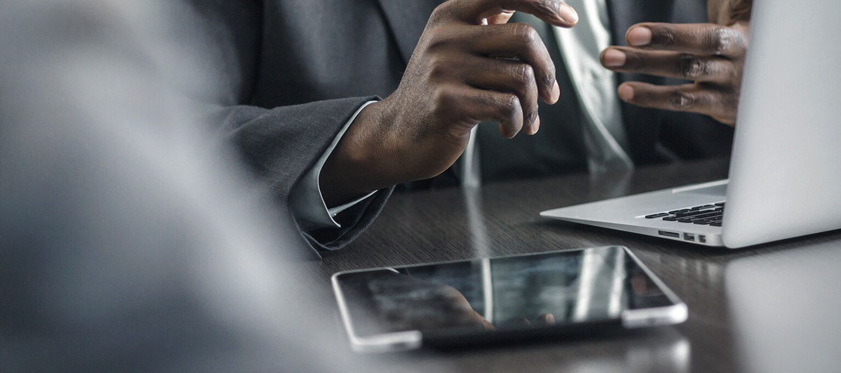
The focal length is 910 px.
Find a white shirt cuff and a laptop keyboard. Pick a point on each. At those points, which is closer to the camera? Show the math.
White shirt cuff: pixel (313, 195), depth ≈ 66.4 cm
Laptop keyboard: pixel (693, 214), depth ≈ 58.2 cm
Comparison: 58.2 < 66.4
Answer: laptop keyboard
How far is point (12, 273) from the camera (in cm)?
56.0
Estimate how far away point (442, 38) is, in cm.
61.5
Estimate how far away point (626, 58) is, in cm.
78.0
